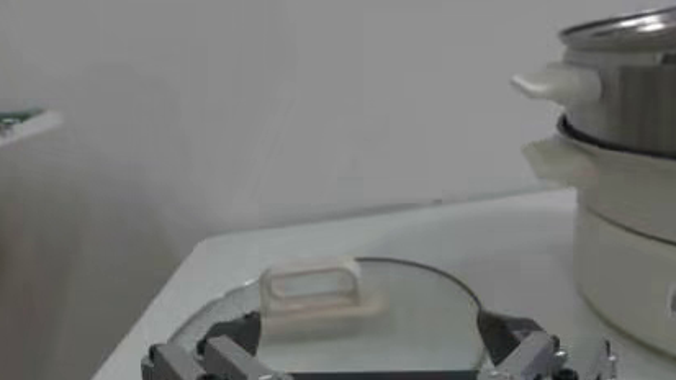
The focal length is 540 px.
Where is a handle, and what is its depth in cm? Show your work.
Position in the image: (568, 84)
Edge pixels: (526, 75), (599, 93)
Apparent size = √((599 − 526)² + (93 − 75)²) = 75 px
Physical size ≈ 5.6 cm
Depth = focal length × physical size ÷ apparent size = 540 × 5.6 ÷ 75 = 40.3 cm
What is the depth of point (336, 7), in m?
0.68
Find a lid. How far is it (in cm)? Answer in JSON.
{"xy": [364, 315], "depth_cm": 44.5}
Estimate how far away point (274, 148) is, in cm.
73.6
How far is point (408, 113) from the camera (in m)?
0.71
